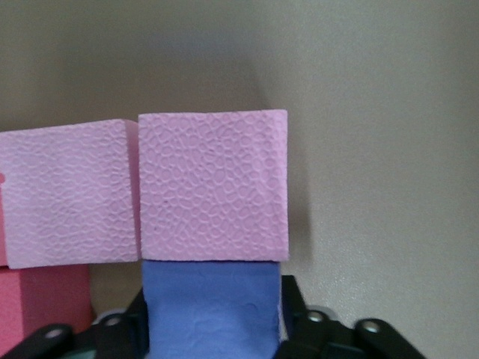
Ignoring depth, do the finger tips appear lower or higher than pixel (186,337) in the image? In the image, the finger tips appear higher than pixel (186,337).
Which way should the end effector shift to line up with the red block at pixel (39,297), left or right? Left.
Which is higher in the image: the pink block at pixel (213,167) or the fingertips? The pink block at pixel (213,167) is higher in the image.
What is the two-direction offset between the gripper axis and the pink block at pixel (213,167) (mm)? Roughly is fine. Go 1 millimetre to the left and 70 millimetres up.
